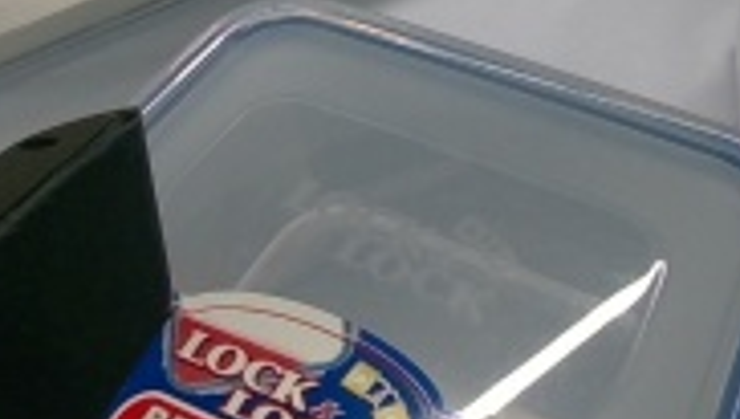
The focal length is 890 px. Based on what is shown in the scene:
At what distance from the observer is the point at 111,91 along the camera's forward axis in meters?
0.276

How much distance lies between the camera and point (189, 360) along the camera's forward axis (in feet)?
0.436

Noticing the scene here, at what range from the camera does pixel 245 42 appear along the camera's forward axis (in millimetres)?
179

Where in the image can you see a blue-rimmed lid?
(506, 237)

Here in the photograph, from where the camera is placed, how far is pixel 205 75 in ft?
0.579

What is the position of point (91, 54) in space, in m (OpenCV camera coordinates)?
(-0.085, -0.048, 0.287)

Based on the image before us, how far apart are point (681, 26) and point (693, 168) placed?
0.140 metres

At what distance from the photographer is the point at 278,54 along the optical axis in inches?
6.95

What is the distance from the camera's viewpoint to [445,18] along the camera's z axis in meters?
0.283

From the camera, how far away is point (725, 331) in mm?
132

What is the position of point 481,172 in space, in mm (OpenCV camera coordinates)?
(20, -7, 156)

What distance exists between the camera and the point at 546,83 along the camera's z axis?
0.520 ft
